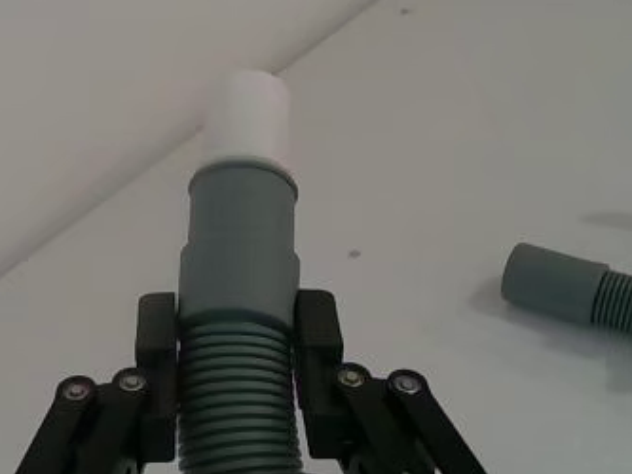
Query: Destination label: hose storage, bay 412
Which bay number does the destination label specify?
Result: Bay 412
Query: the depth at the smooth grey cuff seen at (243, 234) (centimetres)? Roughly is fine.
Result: 16
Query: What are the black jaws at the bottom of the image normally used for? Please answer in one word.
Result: Gripping
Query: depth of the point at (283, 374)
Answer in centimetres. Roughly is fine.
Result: 15
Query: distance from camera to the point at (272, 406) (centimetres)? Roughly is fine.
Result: 14
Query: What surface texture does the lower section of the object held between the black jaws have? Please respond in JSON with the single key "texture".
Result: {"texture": "ribbed"}
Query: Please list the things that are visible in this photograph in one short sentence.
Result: Two grey hoses, one with a white end piece, and a black gripper are visible against a pale surface.
